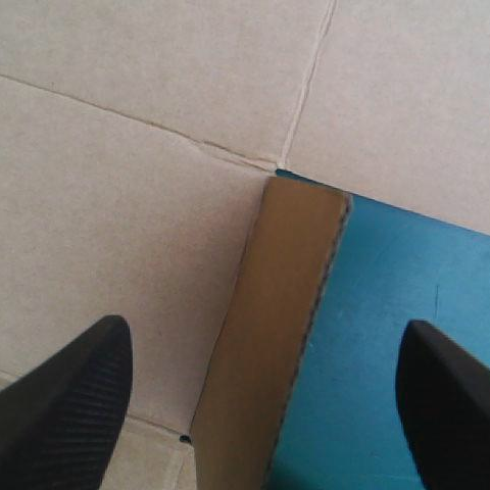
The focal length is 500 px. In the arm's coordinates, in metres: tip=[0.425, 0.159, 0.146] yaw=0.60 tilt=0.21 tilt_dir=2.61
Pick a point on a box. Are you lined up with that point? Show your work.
Box: at (88, 204)
Going straight down, the gripper lands at: (277, 284)
Error right in the image: about -0.068 m
Error up in the image: about 0.027 m
Image right, in the arm's axes = (cos(yaw), sin(yaw)) = (cos(0.60), sin(0.60)) = (0.825, 0.565)
Image up, in the arm's axes = (-sin(yaw), cos(yaw)) = (-0.565, 0.825)
Move = error right * image right + error up * image up = -0.068 * (0.825, 0.565) + 0.027 * (-0.565, 0.825) = (-0.071, -0.016) m
New position = tip + move = (0.425, 0.159) + (-0.071, -0.016) = (0.354, 0.143) m
Distance to move = sqrt((-0.071)^2 + (-0.016)^2) = 0.073 m
Lined up (within 0.02 m)? 0.073 >= 0.02, so no
